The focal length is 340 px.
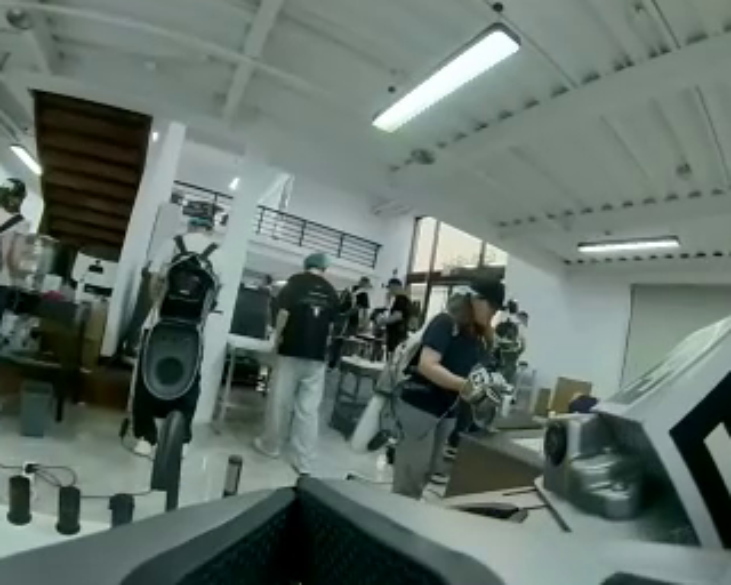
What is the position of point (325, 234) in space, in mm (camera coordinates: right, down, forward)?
(-627, -941, 5479)

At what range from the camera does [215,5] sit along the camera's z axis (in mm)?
1706

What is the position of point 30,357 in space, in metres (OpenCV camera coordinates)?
(-2.397, 0.458, 1.769)

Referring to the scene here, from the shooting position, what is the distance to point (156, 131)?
2909 mm

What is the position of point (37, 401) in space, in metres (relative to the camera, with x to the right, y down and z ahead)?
(-1.924, 0.643, 1.437)

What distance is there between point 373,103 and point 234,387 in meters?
2.822

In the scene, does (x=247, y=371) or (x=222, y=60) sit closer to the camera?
(x=222, y=60)

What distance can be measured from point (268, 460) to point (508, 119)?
3135 mm

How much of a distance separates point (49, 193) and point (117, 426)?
316.6cm

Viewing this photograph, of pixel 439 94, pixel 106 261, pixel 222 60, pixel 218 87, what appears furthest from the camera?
pixel 106 261

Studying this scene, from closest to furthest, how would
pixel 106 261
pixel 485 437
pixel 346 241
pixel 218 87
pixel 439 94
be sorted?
pixel 485 437 → pixel 439 94 → pixel 218 87 → pixel 106 261 → pixel 346 241

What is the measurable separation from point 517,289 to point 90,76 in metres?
6.786

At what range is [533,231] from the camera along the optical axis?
4383 millimetres

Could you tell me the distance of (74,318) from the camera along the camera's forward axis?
1.826m

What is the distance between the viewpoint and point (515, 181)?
3.536 metres

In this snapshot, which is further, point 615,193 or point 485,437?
point 615,193

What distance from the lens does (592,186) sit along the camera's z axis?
3217mm

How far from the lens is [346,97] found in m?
2.615

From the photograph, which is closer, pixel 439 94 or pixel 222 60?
pixel 439 94

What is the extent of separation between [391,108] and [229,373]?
7.813 feet

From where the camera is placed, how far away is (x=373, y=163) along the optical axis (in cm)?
365.7

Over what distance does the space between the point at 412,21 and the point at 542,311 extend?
5245 millimetres

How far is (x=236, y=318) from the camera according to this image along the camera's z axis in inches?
121.67
